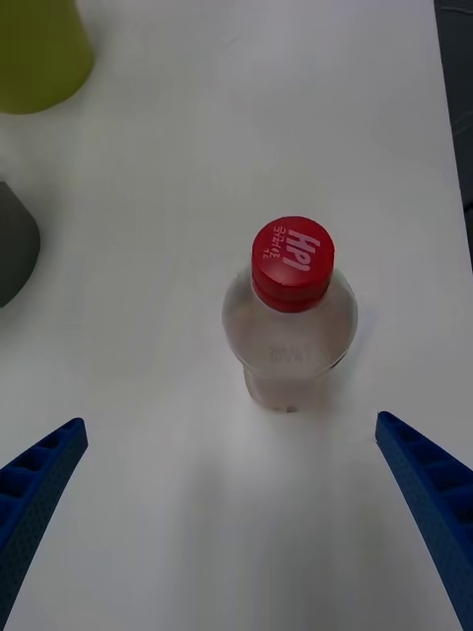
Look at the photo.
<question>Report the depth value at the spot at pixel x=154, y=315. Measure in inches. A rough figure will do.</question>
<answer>I'd estimate 14 inches.</answer>
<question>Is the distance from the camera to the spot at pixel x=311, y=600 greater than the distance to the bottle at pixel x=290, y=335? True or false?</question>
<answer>True.</answer>
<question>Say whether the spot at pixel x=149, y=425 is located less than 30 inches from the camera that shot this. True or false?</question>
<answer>True.</answer>
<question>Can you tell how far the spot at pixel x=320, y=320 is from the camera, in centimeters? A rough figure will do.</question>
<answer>About 17 centimeters from the camera.</answer>
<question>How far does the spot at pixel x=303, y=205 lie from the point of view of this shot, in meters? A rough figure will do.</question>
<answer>It's about 0.39 meters away.</answer>
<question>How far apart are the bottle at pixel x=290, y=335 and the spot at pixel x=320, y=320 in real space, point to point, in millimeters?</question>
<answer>My estimate is 15 millimeters.</answer>
